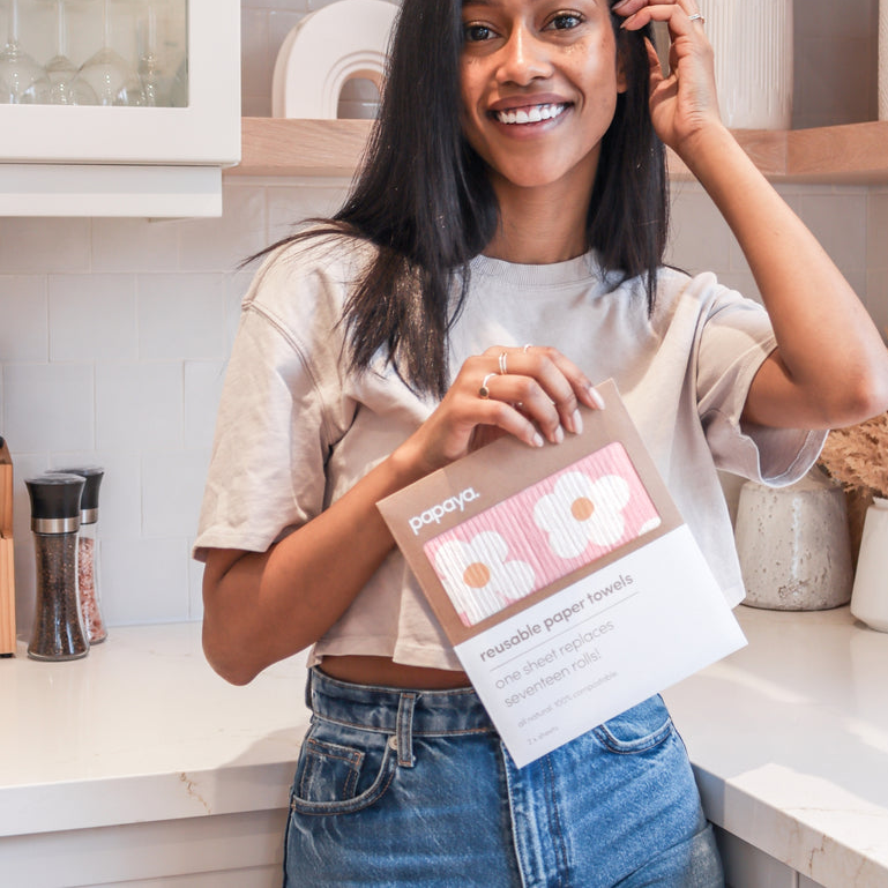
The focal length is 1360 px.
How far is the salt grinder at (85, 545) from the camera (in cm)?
169.8
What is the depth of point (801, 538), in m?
1.86
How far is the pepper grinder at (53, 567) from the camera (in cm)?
164.6
